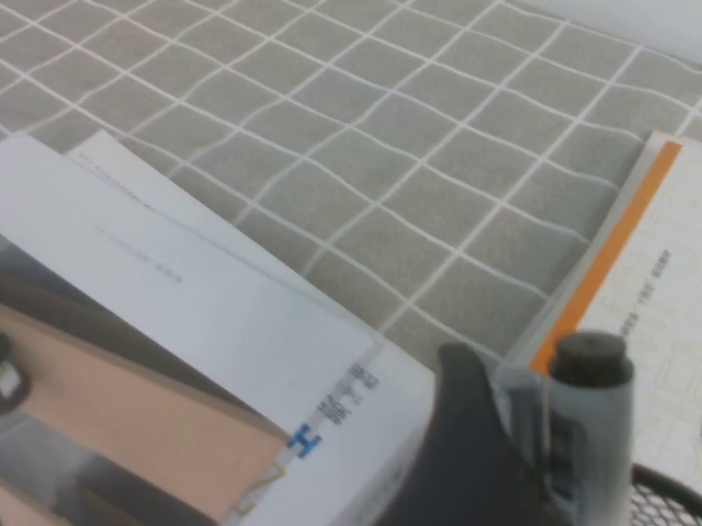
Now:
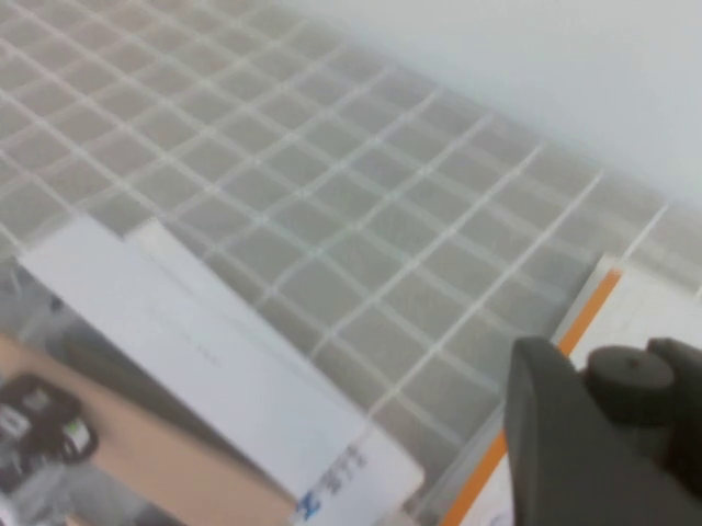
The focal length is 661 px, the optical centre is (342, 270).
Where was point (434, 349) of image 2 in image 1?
[456, 252]
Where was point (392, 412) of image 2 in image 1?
[407, 328]
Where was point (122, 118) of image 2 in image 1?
[73, 40]
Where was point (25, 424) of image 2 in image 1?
out of view
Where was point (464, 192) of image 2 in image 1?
[478, 80]
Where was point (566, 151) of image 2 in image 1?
[595, 28]
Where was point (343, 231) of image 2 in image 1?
[336, 134]
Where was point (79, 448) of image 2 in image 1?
[6, 395]
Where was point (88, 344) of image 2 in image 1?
[20, 271]
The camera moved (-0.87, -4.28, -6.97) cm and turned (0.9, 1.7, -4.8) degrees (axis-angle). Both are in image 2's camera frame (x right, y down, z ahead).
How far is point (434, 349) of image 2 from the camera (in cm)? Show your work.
Same point in image 1: (456, 252)
Lens distortion: small
With the camera's turn undone = (456, 252) rotated by (-0.9, -1.7, 4.8) degrees = (437, 271)
Parallax in y = 271 - 349 = -78 px
Pixels from centre = 271 - 270 = 1 px
Depth = (focal length × move down - pixels from centre × move ahead) / parallax = (661 × (-4.28) - 1 × (-6.97)) / (-78) = (-2829.08 - (-6.97)) / (-78) = -2822.11 / (-78) = 36.2 cm
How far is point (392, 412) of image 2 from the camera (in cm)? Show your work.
Same point in image 1: (407, 328)
Lens distortion: small
With the camera's turn undone = (407, 328) rotated by (-0.9, -1.7, 4.8) degrees = (382, 343)
Parallax in y = 343 - 412 = -69 px
Pixels from centre = 343 - 270 = 73 px
Depth = (focal length × move down - pixels from centre × move ahead) / parallax = (661 × (-4.28) - 73 × (-6.97)) / (-69) = (-2829.08 - (-508.81)) / (-69) = -2320.27 / (-69) = 33.6 cm
